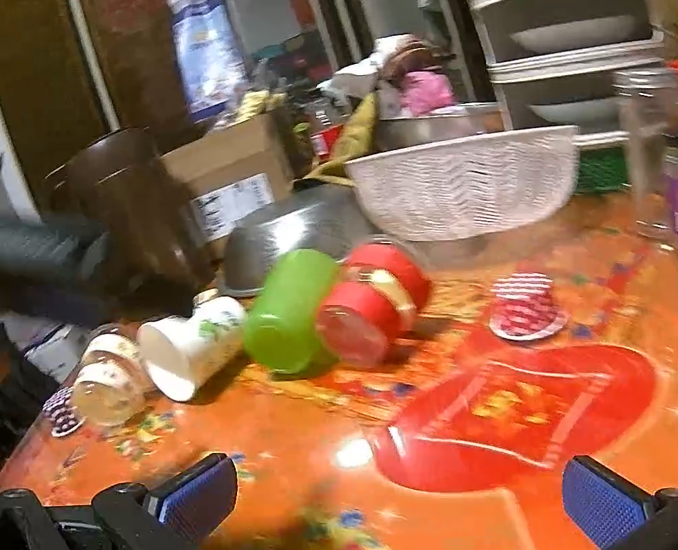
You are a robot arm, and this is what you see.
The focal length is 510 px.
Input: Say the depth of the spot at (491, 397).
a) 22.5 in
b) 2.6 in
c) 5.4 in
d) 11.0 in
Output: d) 11.0 in
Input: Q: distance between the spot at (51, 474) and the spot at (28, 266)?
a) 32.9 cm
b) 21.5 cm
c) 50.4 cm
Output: a) 32.9 cm
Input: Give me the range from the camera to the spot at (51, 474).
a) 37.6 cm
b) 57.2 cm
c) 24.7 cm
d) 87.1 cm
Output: a) 37.6 cm
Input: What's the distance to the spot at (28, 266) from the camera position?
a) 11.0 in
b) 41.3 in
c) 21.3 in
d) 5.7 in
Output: d) 5.7 in
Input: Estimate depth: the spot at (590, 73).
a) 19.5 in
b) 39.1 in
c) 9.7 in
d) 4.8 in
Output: a) 19.5 in
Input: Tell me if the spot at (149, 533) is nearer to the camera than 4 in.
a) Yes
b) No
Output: a) Yes
